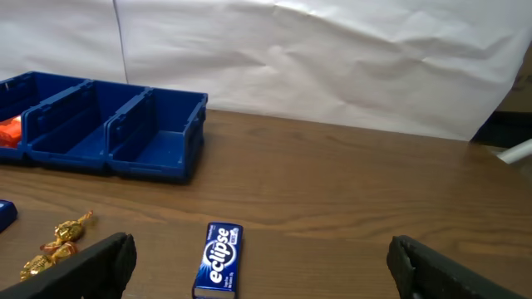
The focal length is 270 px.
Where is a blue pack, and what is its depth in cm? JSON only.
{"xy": [214, 283], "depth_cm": 23.9}
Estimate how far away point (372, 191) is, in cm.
42.6
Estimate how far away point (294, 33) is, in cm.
53.4
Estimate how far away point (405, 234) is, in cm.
35.3
